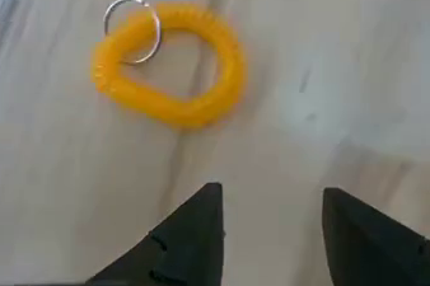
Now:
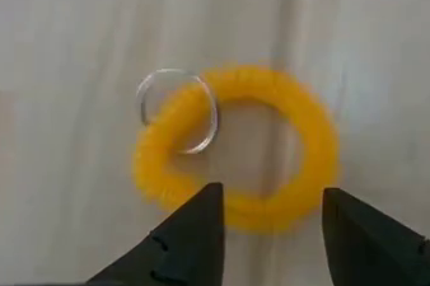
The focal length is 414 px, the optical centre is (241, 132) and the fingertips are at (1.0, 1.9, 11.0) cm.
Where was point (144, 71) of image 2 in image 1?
out of view
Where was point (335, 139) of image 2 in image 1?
[247, 66]
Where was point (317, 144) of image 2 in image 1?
[233, 69]
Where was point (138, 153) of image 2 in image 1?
[96, 58]
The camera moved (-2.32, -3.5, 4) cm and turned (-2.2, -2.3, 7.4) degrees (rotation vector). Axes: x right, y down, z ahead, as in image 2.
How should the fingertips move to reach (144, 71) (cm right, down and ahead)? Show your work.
In image 1: out of view, so can't triangulate
Depth by eye ~ 12.5 cm
Right of the camera = (x - centre x) * depth / focal length = (144 - 241) * 12.5 / 414 = -2.9 cm
Down from the camera = (y - centre y) * depth / focal length = (71 - 132) * 12.5 / 414 = -1.8 cm
From the fingertips = (right, down, depth) - fingertips = (-2.9, -1.8, 12.5) - (1.0, 1.9, 11.0) = (-3.9, -3.7, 1.5) cm
Is that point where the fingertips would close? no
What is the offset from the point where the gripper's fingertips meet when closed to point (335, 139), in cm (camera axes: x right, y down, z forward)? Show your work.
In image 1: (247, 66)
Lens distortion: small
Without the rotation = (247, 66) rotated by (2.2, 2.3, -7.4) degrees = (254, 48)
Parallax in y = 48 - 139 = -91 px
Pixels from centre = 48 - 132 = -84 px
Depth = (focal length * move down - pixels from centre * move ahead) / parallax = (414 * (-3.5) - (-84) * 4) / (-91) = (-1449 - (-336)) / (-91) = -1113 / (-91) = 12.2 cm
Right of the camera = (x - centre x) * depth / focal length = (335 - 241) * 12.2 / 414 = 2.8 cm
Down from the camera = (y - centre y) * depth / focal length = (139 - 132) * 12.2 / 414 = 0.2 cm
From the fingertips = (right, down, depth) - fingertips = (2.8, 0.2, 12.2) - (1.0, 1.9, 11.0) = (1.8, -1.7, 1.2) cm
Is that point where the fingertips would close? no
